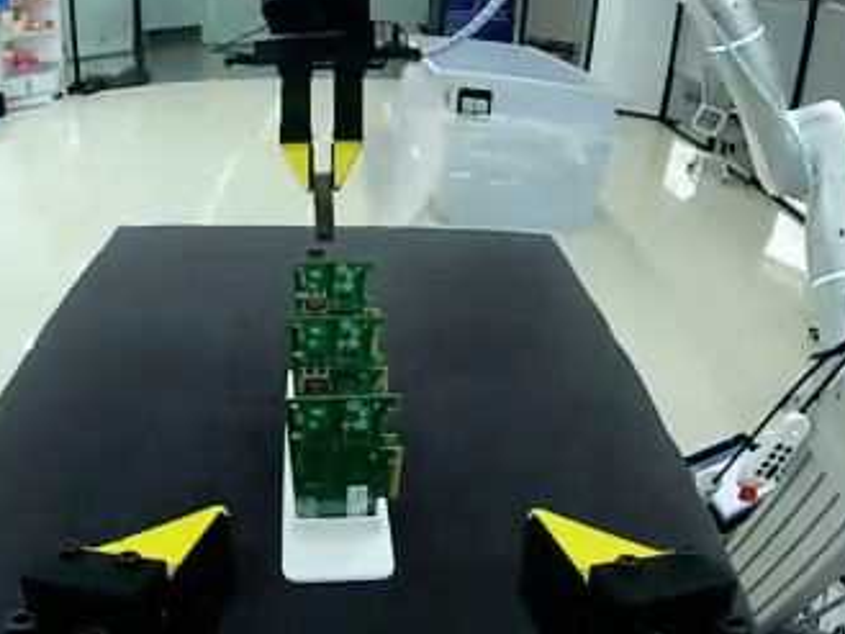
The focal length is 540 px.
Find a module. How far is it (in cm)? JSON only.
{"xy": [345, 409], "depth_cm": 30.1}
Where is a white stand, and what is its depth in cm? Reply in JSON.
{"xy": [322, 550], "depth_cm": 36.6}
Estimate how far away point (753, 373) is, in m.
1.744
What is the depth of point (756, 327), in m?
2.022
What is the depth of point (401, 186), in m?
2.907
